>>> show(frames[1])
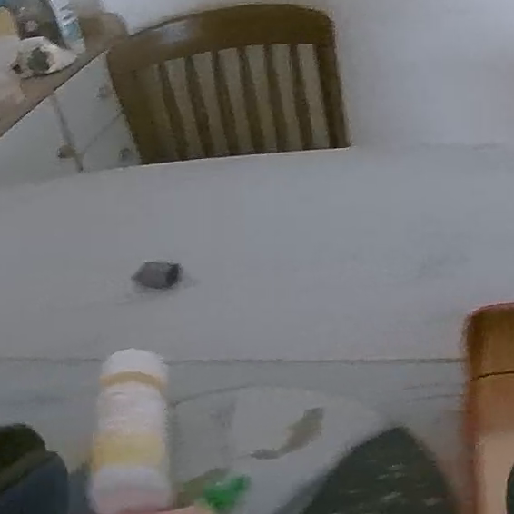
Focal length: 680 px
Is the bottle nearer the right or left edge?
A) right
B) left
B
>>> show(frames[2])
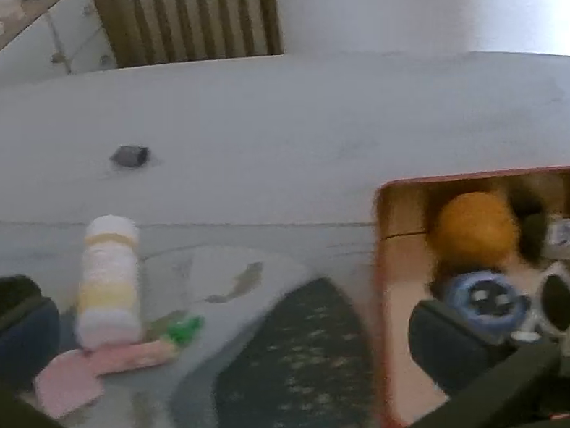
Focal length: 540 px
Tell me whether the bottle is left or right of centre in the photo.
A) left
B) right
A
